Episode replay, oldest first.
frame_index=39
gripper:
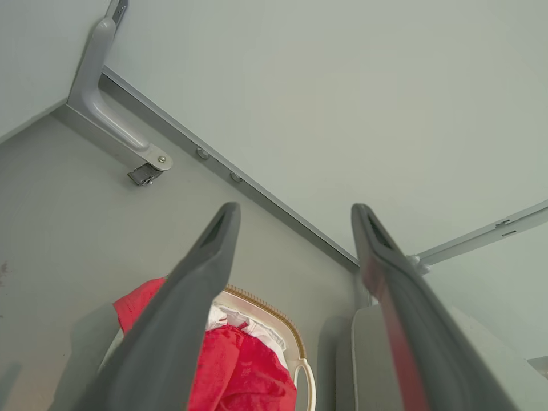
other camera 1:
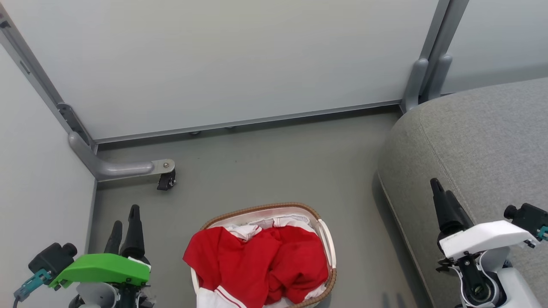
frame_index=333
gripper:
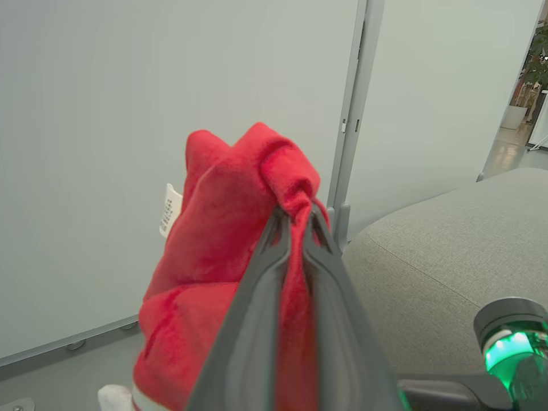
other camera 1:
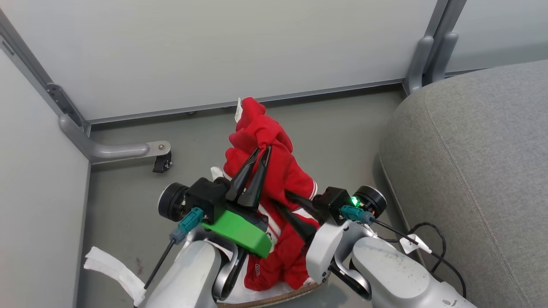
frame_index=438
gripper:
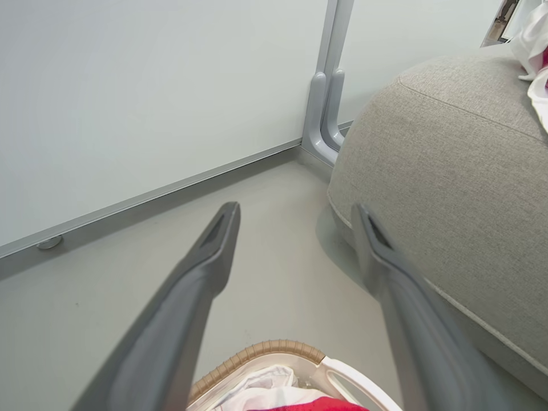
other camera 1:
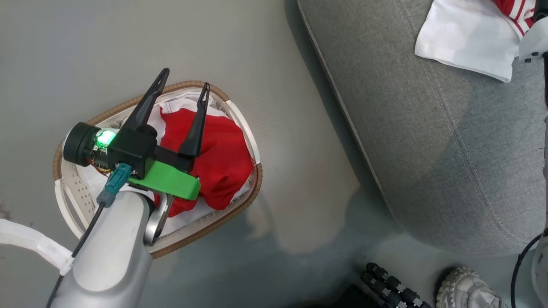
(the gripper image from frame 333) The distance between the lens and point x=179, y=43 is 45.2 cm.
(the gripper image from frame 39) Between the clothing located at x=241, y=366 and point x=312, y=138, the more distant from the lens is point x=312, y=138.
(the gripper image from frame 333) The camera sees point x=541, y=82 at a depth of 330.0 cm.
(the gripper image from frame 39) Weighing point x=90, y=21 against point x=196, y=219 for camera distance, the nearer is point x=90, y=21.
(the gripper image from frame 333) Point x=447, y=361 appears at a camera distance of 38.9 cm.
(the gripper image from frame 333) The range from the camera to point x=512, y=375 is 13.0 cm.
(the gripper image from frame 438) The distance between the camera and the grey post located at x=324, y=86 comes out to 60.1 cm.
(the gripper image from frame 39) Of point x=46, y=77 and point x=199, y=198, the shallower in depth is point x=46, y=77.
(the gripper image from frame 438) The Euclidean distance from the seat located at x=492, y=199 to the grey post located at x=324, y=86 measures 43.3 cm.
